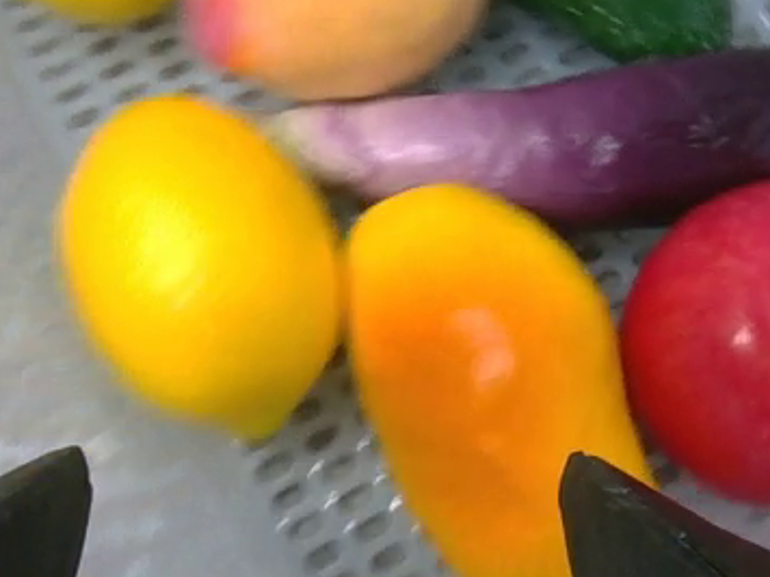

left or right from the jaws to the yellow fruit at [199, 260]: left
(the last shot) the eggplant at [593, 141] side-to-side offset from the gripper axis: 2.6 in to the right
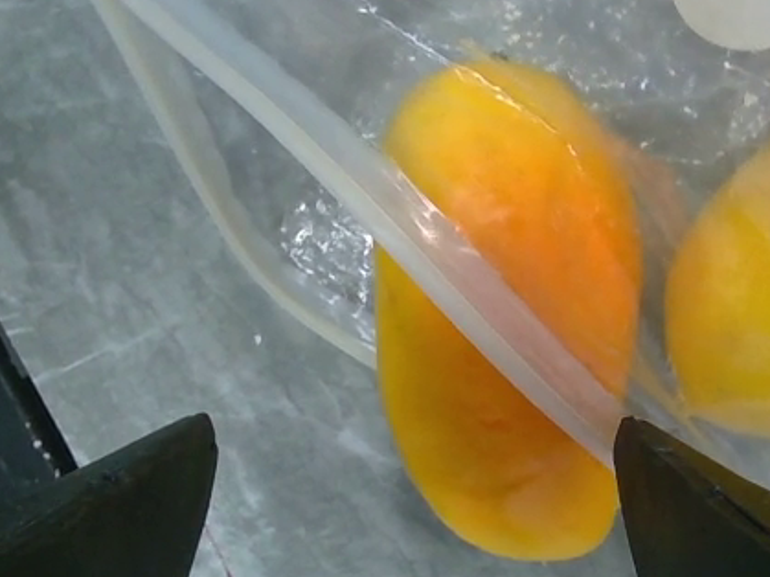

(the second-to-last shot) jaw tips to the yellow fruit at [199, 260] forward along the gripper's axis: 2.3 in
